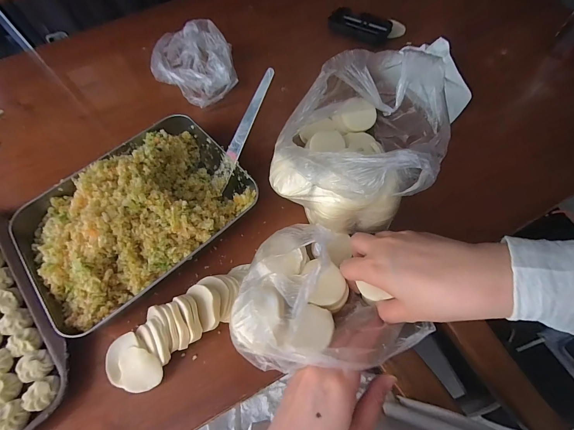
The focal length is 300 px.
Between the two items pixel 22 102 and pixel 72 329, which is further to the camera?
pixel 22 102

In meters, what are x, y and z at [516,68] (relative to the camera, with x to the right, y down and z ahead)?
(0.385, -0.246, 0.495)

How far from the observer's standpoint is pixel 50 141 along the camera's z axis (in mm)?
555

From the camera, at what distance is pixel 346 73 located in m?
0.320

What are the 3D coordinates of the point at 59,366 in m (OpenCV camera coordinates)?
(-0.232, 0.154, 0.301)

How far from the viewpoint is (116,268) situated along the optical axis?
32.6 cm

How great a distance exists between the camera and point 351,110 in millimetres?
407

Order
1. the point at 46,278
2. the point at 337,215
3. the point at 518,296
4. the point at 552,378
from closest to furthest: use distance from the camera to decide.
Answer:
1. the point at 518,296
2. the point at 337,215
3. the point at 46,278
4. the point at 552,378

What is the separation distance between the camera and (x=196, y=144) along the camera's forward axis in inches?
17.03

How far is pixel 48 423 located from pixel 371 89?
0.471 meters

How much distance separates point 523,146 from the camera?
0.455 meters

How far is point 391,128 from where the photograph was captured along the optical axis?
1.297 feet

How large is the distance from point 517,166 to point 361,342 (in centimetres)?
38.8

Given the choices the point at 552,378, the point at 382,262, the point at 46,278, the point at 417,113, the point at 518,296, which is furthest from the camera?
the point at 552,378

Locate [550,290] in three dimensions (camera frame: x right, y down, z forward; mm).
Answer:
(168, 48, 187)

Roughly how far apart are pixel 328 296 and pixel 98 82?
0.876 m

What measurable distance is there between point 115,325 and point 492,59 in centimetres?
69.0

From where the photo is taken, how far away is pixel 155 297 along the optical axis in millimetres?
347

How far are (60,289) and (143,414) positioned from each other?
158 mm

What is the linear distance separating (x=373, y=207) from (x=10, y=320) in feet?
1.355

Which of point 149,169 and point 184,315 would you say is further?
point 149,169

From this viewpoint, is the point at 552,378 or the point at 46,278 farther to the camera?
the point at 552,378

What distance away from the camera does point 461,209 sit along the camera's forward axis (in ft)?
1.573
